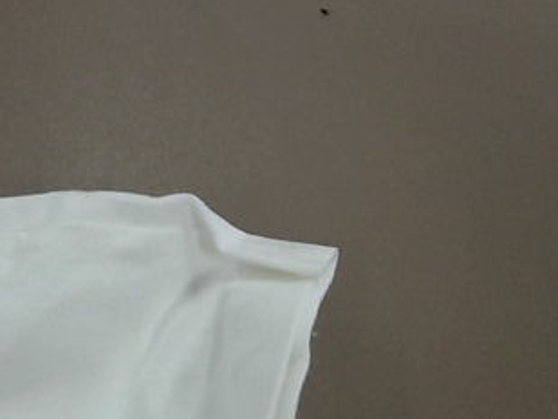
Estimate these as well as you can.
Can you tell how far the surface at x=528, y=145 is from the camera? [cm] ~33.4 centimeters
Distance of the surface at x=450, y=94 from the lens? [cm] ~33.2 centimeters
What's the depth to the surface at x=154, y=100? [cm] ~26.9 centimeters
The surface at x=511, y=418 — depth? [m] ~0.257 meters
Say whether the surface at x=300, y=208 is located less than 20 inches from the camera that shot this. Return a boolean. true
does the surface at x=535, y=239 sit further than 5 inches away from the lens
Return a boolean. true
